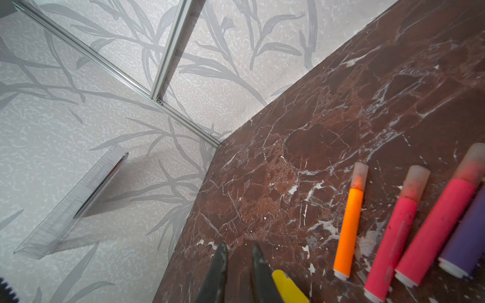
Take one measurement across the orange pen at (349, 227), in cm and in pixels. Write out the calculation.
True size ≈ 13.4 cm
Edges: (340, 278), (361, 162)
Size in the image = √((361 − 340)² + (278 − 162)²) = 118 px
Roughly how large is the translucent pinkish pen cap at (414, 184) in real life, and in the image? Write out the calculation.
True size ≈ 3.4 cm
Edges: (409, 198), (421, 166)
Size in the image = √((421 − 409)² + (198 − 166)²) = 34 px
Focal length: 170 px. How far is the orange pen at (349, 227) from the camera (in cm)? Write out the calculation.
Distance = focal length × true size ÷ size in the image = 170 × 13.4 ÷ 118 = 19.3 cm
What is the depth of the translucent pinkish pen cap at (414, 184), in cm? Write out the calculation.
Distance = focal length × true size ÷ size in the image = 170 × 3.4 ÷ 34 = 17.0 cm
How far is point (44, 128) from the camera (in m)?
0.607
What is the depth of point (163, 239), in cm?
70.8
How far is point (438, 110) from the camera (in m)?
0.200
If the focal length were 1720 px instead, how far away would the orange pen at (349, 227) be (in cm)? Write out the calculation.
Distance = focal length × true size ÷ size in the image = 1720 × 13.4 ÷ 118 = 195.3 cm
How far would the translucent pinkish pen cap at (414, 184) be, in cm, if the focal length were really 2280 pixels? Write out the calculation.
Distance = focal length × true size ÷ size in the image = 2280 × 3.4 ÷ 34 = 228.0 cm
